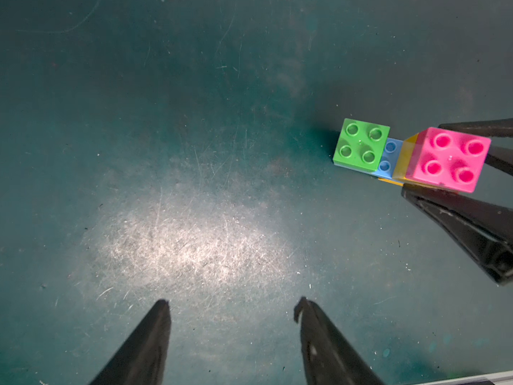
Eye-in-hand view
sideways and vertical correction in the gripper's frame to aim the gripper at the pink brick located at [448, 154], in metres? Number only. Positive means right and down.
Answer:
[+0.129, -0.036]
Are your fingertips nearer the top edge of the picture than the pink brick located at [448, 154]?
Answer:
no
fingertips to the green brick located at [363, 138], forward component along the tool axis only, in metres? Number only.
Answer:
0.110
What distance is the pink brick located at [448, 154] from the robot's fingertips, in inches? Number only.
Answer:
6.0
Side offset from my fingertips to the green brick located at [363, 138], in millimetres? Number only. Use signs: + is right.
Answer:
+95
